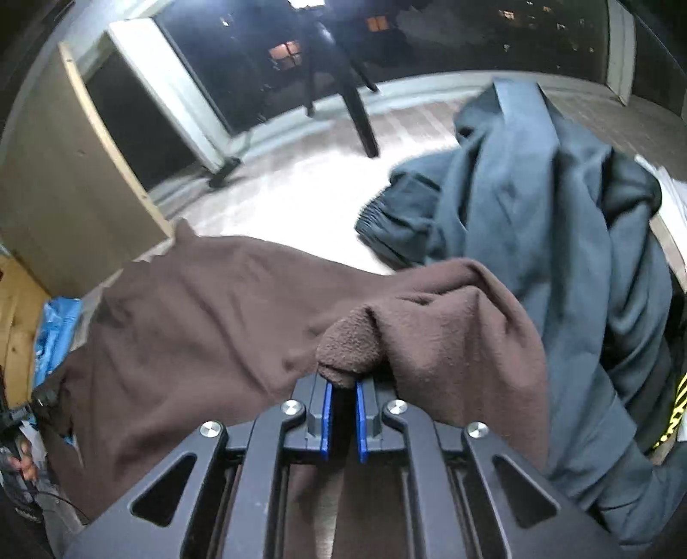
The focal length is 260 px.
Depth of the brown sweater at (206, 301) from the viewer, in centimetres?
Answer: roughly 19.6 cm
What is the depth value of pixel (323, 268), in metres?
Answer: roughly 0.197 m
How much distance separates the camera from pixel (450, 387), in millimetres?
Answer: roughly 90 mm
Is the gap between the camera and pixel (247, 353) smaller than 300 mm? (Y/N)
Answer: Y
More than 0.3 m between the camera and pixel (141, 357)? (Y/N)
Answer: N
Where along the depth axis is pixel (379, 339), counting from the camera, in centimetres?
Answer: roughly 9.4 cm
